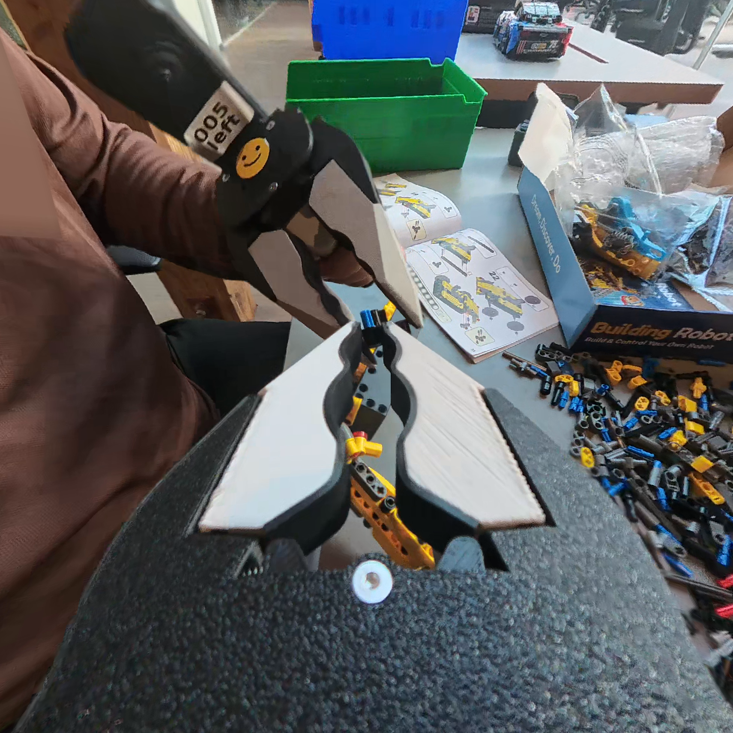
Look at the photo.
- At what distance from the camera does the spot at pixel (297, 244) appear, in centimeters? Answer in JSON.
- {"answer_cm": 18.4}
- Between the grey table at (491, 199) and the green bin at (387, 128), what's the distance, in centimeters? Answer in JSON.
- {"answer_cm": 18.3}
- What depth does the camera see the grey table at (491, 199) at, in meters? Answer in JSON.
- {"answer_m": 0.497}
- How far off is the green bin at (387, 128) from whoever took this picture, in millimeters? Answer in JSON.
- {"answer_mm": 494}
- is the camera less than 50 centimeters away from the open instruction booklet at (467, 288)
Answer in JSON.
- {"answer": true}
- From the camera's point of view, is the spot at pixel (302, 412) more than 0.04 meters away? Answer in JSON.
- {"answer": true}
